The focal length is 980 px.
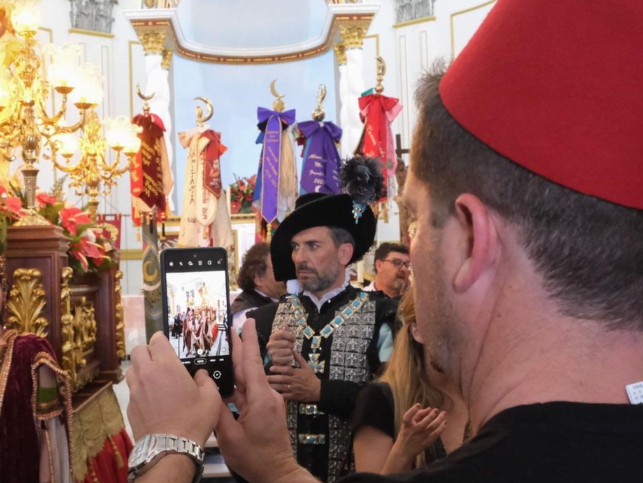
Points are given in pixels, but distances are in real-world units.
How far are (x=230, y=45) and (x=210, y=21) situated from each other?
60 centimetres

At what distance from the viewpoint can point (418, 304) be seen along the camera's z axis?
1096mm

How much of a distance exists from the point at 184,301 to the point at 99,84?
18.6 feet

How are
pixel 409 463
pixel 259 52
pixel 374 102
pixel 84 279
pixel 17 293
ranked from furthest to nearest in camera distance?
pixel 259 52
pixel 374 102
pixel 84 279
pixel 17 293
pixel 409 463

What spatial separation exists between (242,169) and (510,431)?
18439 millimetres

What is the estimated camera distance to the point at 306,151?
12.6 m

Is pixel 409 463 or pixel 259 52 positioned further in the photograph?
pixel 259 52

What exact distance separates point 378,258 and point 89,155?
3767mm

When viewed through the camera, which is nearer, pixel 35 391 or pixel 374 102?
pixel 35 391

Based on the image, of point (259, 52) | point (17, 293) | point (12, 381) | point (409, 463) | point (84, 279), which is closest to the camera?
point (409, 463)

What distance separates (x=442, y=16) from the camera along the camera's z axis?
16.7 metres

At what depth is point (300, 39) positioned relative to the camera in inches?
746

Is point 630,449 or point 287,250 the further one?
point 287,250

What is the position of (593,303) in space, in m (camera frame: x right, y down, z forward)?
(0.28, 0.06, 1.02)

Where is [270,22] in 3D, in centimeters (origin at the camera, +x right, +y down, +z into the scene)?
(-100, -430, 1912)

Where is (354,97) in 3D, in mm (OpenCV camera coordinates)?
(548, -2418, 16464)

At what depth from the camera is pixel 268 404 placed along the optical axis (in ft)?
5.05

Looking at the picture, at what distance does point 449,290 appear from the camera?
1070 mm

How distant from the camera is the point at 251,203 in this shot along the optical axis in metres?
18.0

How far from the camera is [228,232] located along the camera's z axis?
46.1 ft

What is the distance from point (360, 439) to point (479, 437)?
191cm

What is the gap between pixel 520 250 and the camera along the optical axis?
1032mm

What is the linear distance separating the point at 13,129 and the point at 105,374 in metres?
1.80
